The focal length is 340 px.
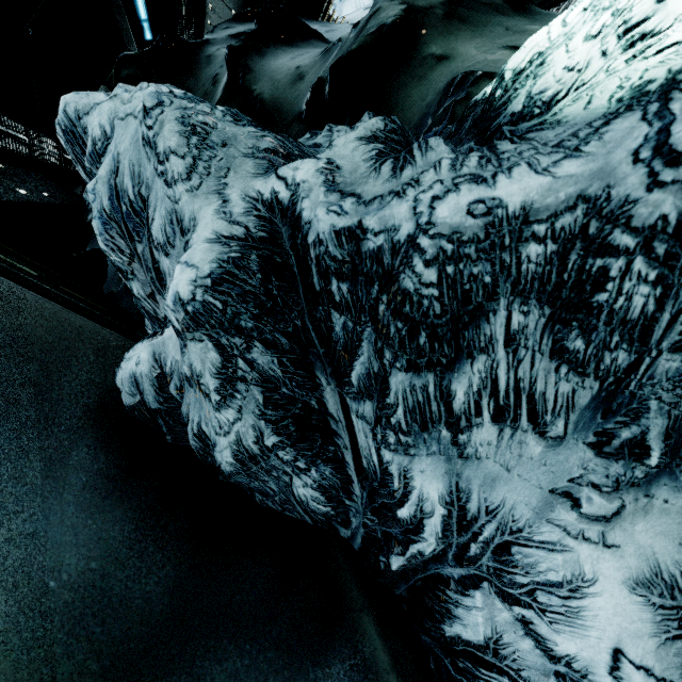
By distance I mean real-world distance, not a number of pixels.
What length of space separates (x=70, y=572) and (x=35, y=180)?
445cm

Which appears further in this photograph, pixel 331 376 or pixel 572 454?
pixel 331 376

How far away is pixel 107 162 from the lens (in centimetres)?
104

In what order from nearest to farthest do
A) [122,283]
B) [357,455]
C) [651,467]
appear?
1. [651,467]
2. [357,455]
3. [122,283]

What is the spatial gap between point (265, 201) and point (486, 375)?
69 centimetres

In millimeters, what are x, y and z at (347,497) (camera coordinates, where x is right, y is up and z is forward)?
(25, -566, 1237)

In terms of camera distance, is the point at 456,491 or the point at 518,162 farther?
the point at 456,491

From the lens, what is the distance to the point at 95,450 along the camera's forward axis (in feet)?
3.20

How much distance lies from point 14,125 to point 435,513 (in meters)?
5.49

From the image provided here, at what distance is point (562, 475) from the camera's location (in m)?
0.82

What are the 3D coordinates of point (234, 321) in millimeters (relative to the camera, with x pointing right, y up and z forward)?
(-274, 51, 882)

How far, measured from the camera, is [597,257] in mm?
532

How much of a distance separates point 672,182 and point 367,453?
93 cm

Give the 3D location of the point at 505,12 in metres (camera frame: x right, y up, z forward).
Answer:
(1.03, 2.05, 2.13)

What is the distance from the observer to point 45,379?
1093 millimetres

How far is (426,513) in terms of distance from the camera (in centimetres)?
103

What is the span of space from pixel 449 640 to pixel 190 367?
3.80 ft

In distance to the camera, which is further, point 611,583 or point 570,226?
point 611,583

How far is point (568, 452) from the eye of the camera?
79 centimetres

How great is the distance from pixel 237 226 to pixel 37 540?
0.79m

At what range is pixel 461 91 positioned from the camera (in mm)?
1557

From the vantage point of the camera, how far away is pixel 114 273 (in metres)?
2.78

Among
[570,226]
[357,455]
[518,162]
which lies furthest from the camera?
[357,455]
